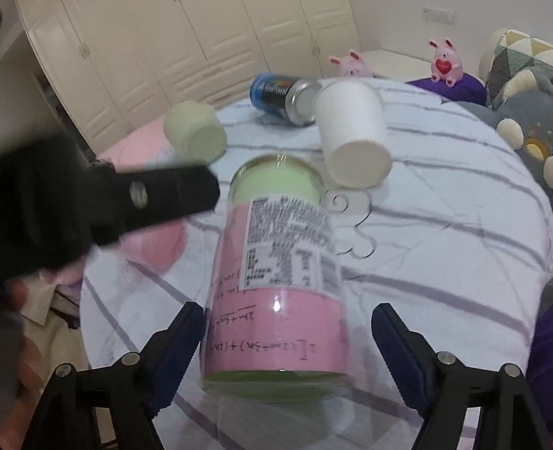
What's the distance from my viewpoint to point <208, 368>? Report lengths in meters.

It's roughly 0.083 meters from the lens.

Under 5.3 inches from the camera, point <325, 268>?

yes

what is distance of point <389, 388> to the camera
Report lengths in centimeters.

It's about 10.0 centimeters away.

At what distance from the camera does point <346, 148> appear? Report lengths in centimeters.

It's 17.8 centimeters away.

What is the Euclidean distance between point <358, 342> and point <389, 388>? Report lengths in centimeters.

Approximately 3.2 centimeters.

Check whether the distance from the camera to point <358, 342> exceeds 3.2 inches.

yes

